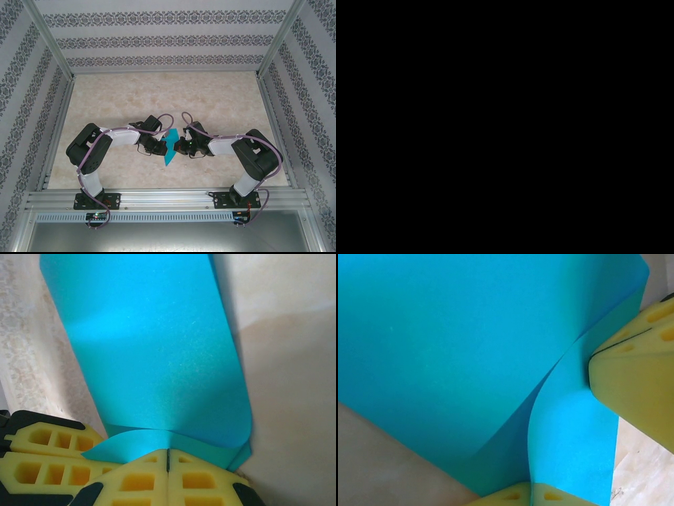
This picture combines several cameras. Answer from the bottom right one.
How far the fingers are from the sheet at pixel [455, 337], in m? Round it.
around 0.06 m
